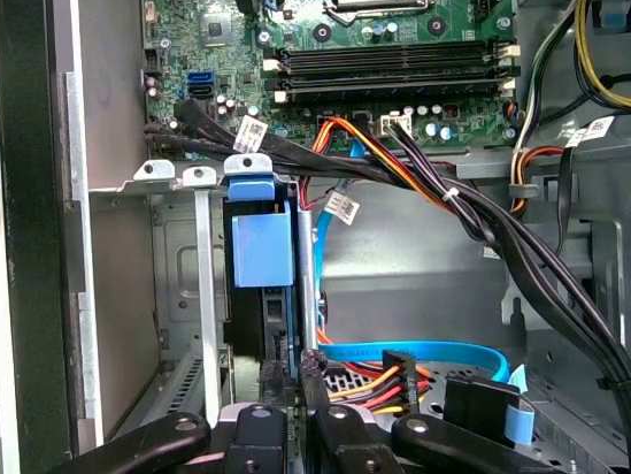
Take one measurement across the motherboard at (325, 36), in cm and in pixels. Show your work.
Physical span ≈ 24.3 cm
Edges: (144, 36), (513, 36)
Apparent span = 513 − 144 = 369 px
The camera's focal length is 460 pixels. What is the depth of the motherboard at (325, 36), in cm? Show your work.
Distance = focal length × physical span ÷ apparent span = 460 × 24.3 ÷ 369 = 30.3 cm
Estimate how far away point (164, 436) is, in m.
0.101
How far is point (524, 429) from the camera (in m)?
0.111
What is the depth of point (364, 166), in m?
0.250
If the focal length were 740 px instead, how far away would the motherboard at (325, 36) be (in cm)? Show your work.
Distance = focal length × physical span ÷ apparent span = 740 × 24.3 ÷ 369 = 48.7 cm
